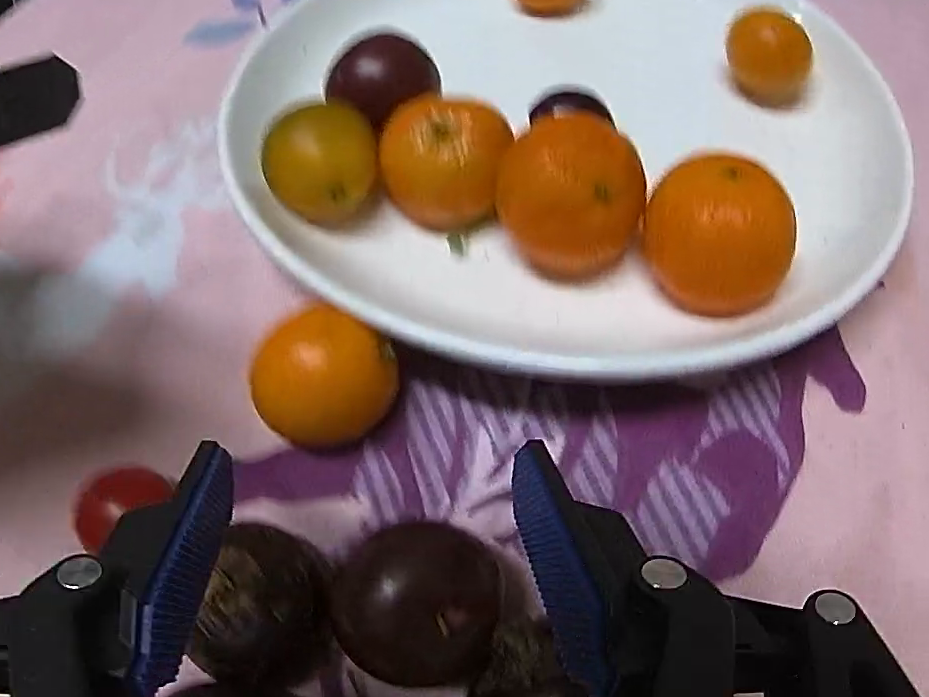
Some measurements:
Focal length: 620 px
### gripper aperture needed for the yellow-green fruit? Reply in plain English.
Measured across, the yellow-green fruit comes to 36 millimetres.

### Which is nearest the camera out of the white plate and the dark plum? Reply in plain English.
Comparing the white plate and the dark plum, the smaller distance from the camera belongs to the white plate.

### Give me the range from the camera to the yellow-green fruit. Reply in plain English.
From the look of it, the yellow-green fruit is 179 millimetres from the camera.

